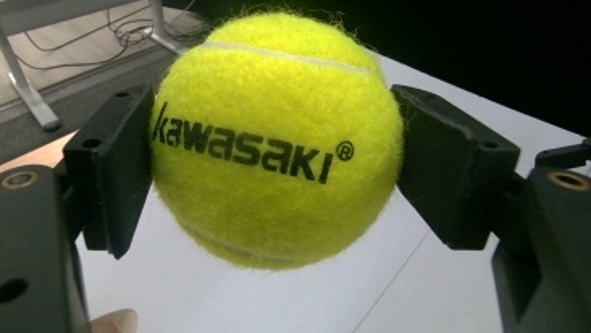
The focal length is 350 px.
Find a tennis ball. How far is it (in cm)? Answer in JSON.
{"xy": [278, 126], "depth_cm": 8.3}
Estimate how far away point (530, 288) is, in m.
0.068
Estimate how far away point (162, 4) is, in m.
2.068
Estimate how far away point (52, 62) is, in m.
1.882
